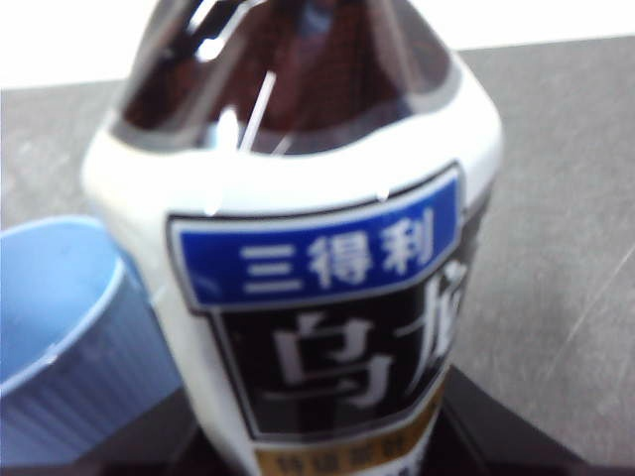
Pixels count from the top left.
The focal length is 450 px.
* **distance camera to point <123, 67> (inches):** 25
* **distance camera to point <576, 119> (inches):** 15
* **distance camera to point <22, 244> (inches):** 7
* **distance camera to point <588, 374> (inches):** 8
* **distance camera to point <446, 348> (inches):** 3
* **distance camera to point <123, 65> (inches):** 25
